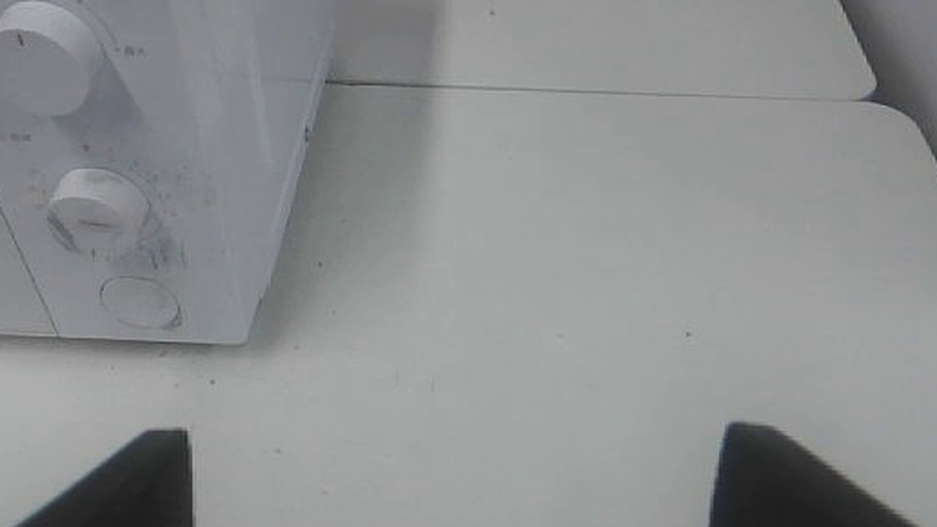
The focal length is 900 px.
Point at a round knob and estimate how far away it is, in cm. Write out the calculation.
Position in the image: (40, 49)
Edge pixels: (18, 104), (65, 10)
Size in the image = sqrt((65 - 18)^2 + (104 - 10)^2) = 105 px
Real size ≈ 3.8 cm
Depth = focal length * real size / size in the image = 900 * 3.8 / 105 = 32.6 cm
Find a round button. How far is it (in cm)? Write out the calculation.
Position in the image: (146, 304)
Edge pixels: (102, 302), (177, 302)
Size in the image = 177 - 102 = 75 px
Real size ≈ 3.5 cm
Depth = focal length * real size / size in the image = 900 * 3.5 / 75 = 42.0 cm
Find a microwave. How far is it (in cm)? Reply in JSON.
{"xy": [104, 26], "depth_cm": 31.7}
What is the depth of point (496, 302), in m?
0.483
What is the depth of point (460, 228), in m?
0.525
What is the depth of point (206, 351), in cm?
46.0
